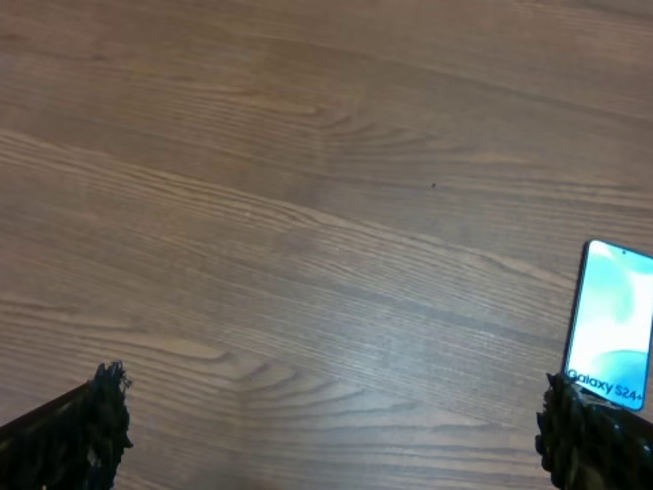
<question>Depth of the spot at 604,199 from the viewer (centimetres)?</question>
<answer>about 47.3 centimetres</answer>
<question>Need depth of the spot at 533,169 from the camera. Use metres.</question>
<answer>about 0.484 metres</answer>
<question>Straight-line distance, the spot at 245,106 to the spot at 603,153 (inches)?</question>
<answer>about 16.2 inches</answer>
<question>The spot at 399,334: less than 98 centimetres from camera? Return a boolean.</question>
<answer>true</answer>
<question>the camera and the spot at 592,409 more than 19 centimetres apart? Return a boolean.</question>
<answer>false</answer>
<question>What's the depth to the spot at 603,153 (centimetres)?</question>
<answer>about 49.3 centimetres</answer>
